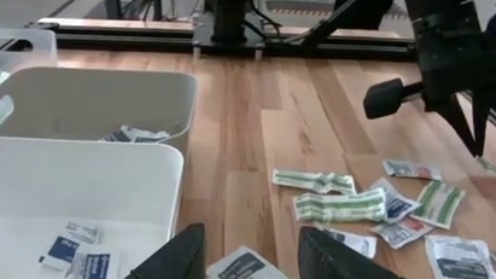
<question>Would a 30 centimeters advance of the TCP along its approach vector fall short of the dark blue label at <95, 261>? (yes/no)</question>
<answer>no</answer>
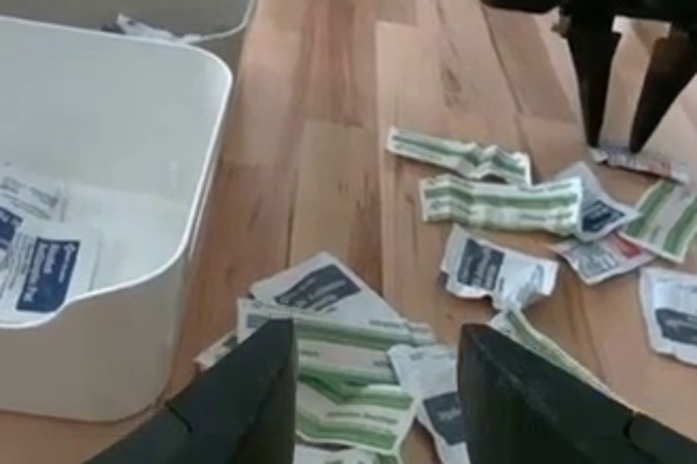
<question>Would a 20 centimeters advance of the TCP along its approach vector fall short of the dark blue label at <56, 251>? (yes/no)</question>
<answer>no</answer>
